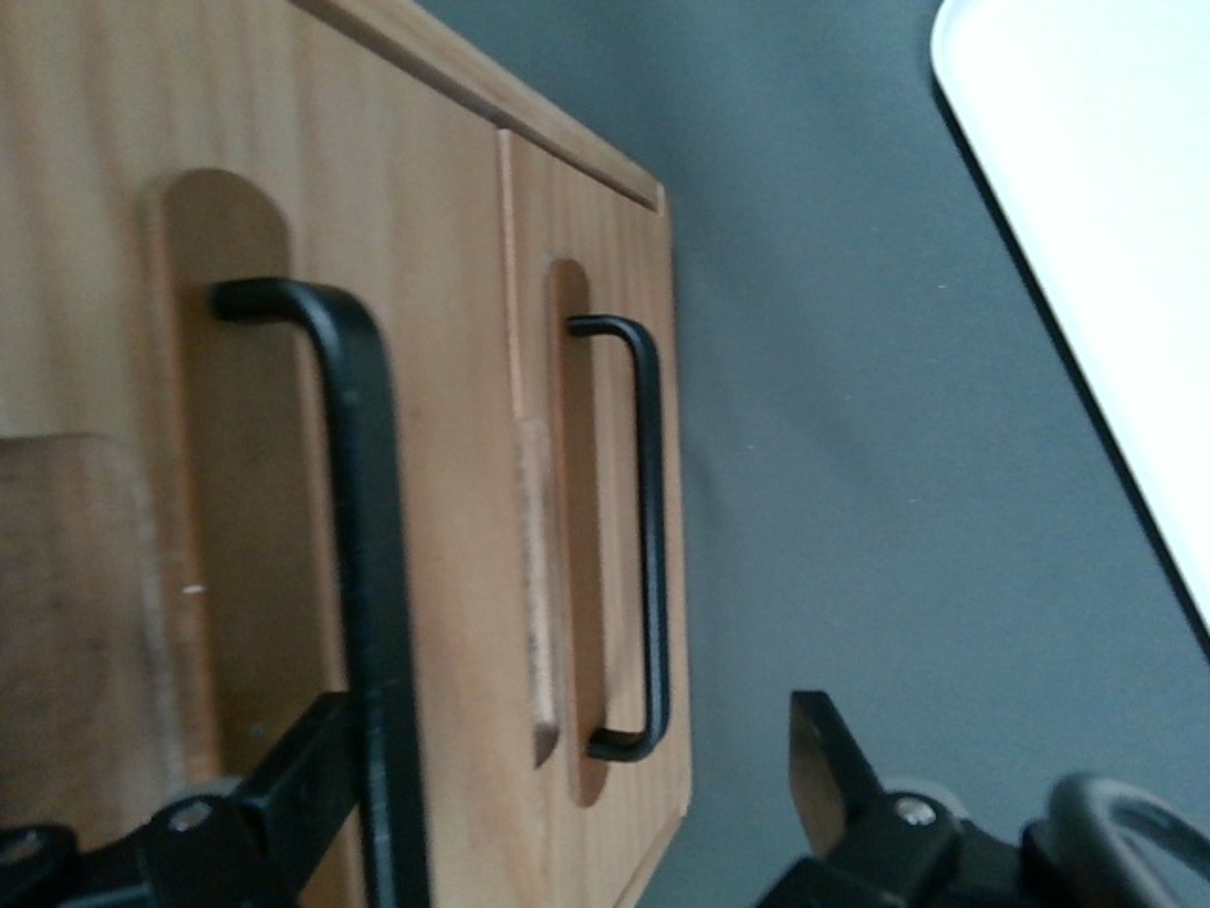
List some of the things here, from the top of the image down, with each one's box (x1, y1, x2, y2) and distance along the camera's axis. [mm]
- wooden cabinet: [0, 0, 688, 908]; 124 mm
- white board: [932, 0, 1210, 628]; 301 mm

